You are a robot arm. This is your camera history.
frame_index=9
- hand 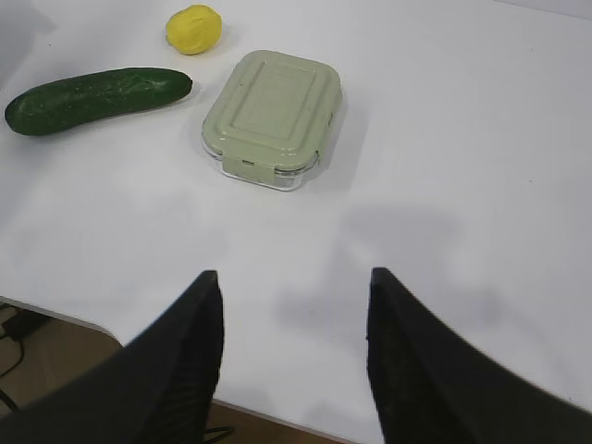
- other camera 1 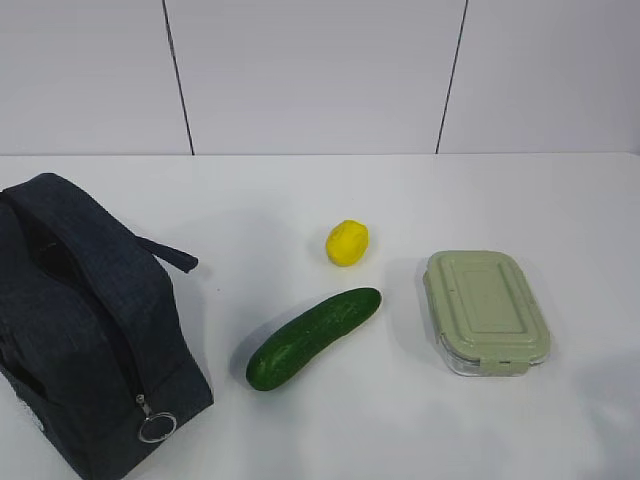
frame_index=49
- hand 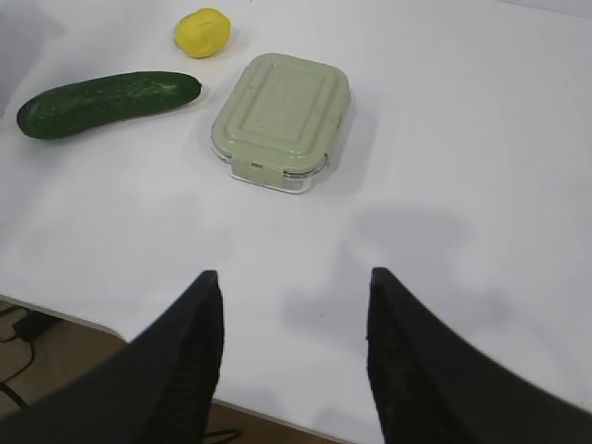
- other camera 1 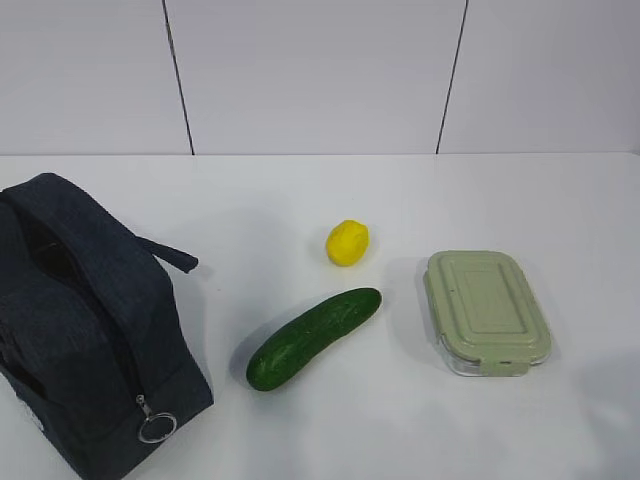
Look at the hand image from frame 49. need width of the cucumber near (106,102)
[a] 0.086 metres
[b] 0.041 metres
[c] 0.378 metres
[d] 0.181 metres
[b] 0.041 metres
